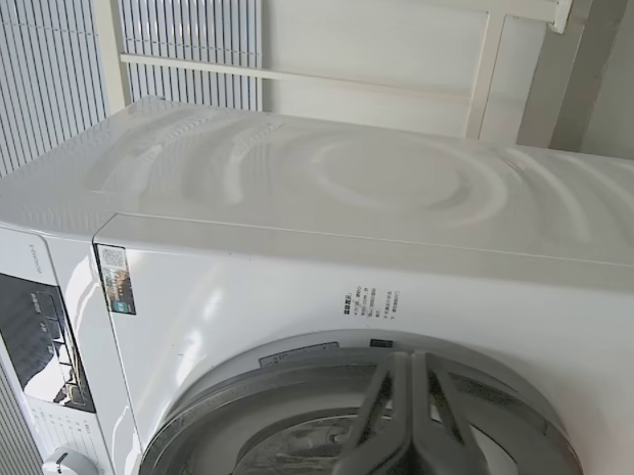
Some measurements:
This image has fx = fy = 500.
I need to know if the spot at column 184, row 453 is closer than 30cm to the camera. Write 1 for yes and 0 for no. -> 0
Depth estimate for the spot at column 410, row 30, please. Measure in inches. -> roughly 51.7in
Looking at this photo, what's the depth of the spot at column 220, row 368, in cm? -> roughly 47.3cm
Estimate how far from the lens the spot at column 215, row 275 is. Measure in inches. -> roughly 17.4in
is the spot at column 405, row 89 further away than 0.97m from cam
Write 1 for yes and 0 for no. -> 1
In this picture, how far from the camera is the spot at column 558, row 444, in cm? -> roughly 43.3cm
